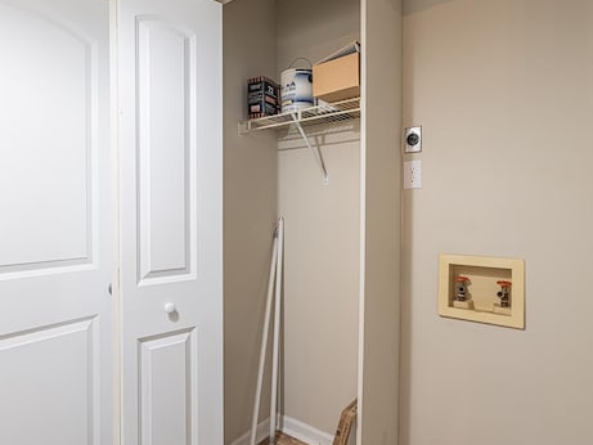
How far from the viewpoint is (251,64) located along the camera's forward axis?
202cm

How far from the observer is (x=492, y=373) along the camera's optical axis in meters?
1.58

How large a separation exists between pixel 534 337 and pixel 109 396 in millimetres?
1682

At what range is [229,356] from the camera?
1.92 meters

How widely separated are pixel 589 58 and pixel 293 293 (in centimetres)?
162

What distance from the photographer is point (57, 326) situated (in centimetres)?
132

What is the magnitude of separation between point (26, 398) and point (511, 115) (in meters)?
2.07

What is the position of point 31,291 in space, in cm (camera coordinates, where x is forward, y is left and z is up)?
(124, 93, -24)

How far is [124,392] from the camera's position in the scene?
1210 mm

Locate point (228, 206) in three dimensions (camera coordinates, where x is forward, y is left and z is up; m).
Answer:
(1.89, 0.36, 0.08)

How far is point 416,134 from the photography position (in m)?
1.71

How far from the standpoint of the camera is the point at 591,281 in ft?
4.59

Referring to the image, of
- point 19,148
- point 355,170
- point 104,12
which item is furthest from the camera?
point 355,170

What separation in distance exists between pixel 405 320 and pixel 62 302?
4.73ft

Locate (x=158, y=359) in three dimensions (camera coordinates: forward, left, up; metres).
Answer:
(1.32, 0.50, -0.49)

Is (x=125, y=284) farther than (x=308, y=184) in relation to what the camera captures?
No

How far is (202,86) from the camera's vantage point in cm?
142

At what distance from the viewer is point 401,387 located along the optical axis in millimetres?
1769

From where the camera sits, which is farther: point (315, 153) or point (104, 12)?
point (315, 153)

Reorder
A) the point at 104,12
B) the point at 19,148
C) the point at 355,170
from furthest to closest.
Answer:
1. the point at 355,170
2. the point at 104,12
3. the point at 19,148

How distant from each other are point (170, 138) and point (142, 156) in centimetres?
13

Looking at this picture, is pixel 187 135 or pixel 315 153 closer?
pixel 187 135

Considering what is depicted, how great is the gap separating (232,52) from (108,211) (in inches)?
40.6
